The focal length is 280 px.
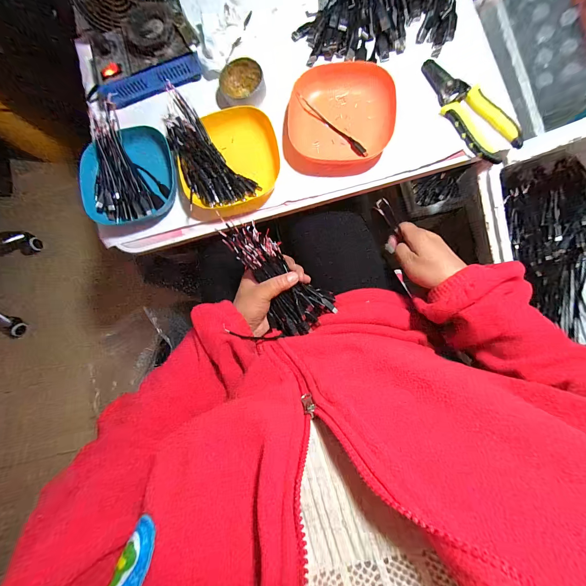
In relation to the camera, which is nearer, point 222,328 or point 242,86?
point 222,328

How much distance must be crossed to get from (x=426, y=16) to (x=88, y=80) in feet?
1.713

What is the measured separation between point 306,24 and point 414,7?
15.0 cm

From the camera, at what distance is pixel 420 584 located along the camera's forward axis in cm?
14.4

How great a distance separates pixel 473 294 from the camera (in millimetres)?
302

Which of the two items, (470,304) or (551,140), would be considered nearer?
(470,304)

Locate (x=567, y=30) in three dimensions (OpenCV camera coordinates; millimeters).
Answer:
(651, -623, 660)

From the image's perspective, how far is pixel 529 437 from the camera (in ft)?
0.565

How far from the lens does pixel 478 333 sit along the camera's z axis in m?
0.302

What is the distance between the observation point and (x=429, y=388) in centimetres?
23.6

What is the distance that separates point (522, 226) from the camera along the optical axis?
1.510ft

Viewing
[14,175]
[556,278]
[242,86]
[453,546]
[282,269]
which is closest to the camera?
[453,546]

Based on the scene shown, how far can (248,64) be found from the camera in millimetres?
405

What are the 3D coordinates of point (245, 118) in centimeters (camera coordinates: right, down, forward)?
(-6.9, -25.3, 40.3)

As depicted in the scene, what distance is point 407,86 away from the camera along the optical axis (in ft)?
1.266

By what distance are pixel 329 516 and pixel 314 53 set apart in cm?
54.8

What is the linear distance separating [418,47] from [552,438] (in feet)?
1.588

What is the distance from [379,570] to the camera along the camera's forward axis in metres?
0.152

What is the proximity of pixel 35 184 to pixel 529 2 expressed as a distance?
1638 mm

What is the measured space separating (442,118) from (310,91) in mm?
183

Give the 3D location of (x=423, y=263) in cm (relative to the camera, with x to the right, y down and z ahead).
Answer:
(16.3, -3.7, 34.8)

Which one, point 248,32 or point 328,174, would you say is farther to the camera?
point 248,32

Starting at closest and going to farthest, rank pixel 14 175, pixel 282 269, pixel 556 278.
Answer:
pixel 282 269, pixel 556 278, pixel 14 175
